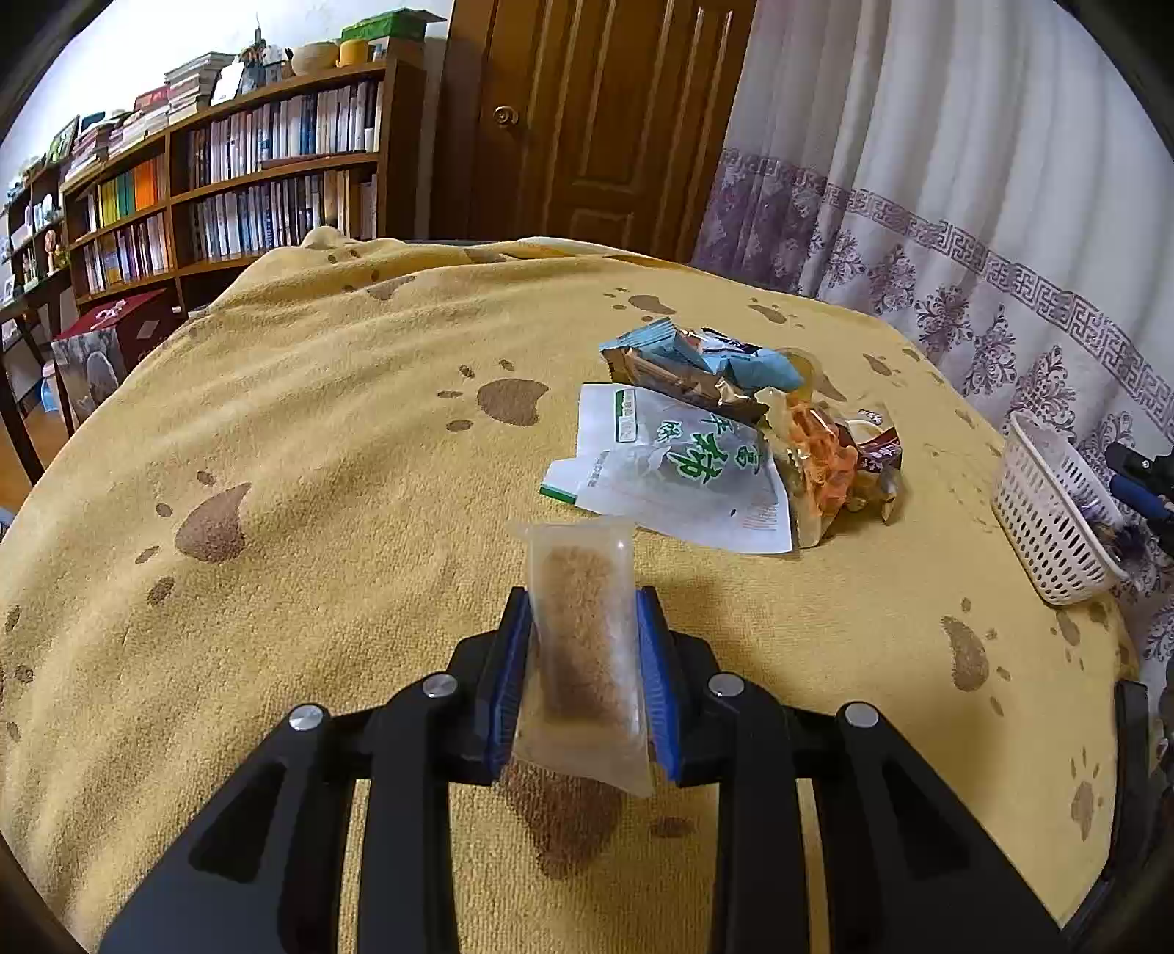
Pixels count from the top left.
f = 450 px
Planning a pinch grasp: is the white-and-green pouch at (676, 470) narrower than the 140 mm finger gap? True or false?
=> True.
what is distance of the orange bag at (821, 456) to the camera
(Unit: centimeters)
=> Roughly 19.3 cm from the viewpoint.
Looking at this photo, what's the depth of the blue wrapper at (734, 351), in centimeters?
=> Maybe 23.2 cm.
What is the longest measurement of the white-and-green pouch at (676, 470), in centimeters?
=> 10.6 cm or so.
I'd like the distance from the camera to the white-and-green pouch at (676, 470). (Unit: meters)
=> It's about 0.188 m away.
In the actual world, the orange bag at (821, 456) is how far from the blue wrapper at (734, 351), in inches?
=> The distance is about 3.0 in.
